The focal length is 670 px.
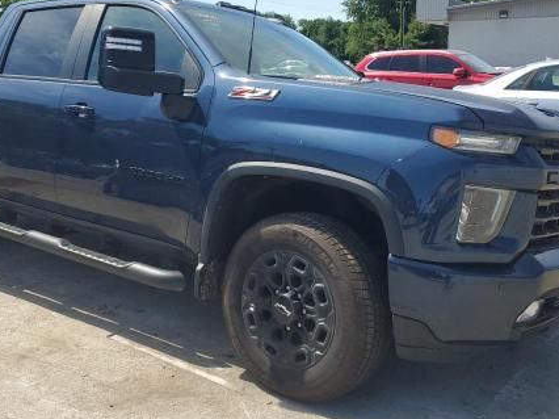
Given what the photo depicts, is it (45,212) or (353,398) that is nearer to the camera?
(353,398)

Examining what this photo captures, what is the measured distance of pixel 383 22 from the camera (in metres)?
64.3

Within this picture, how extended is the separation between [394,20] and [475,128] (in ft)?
239

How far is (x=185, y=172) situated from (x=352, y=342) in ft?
4.01

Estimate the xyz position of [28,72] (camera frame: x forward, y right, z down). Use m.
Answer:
(4.49, -1.72, -0.94)

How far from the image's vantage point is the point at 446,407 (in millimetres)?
3379

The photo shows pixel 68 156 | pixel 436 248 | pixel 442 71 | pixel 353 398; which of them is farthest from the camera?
pixel 442 71

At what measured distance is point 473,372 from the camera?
12.4ft

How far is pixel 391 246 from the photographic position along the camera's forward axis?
295 centimetres

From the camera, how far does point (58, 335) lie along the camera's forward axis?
4040 millimetres

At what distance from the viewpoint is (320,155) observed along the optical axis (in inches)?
121

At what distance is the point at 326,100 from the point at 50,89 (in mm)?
1999

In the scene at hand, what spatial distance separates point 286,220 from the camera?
3274 mm

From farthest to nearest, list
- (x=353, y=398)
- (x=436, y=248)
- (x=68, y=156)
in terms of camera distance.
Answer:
(x=68, y=156) > (x=353, y=398) > (x=436, y=248)

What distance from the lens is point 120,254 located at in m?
4.21

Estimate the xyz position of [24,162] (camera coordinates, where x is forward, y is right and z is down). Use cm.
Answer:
(432, -168, -31)

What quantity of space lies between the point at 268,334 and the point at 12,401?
1.28m

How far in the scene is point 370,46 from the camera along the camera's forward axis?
204ft

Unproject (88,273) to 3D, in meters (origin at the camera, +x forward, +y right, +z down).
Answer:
(5.19, -1.49, 0.50)

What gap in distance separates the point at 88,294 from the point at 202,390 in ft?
5.47

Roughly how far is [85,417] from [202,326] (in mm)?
1235

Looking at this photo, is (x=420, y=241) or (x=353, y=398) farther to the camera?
(x=353, y=398)

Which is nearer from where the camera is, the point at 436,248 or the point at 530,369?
the point at 436,248
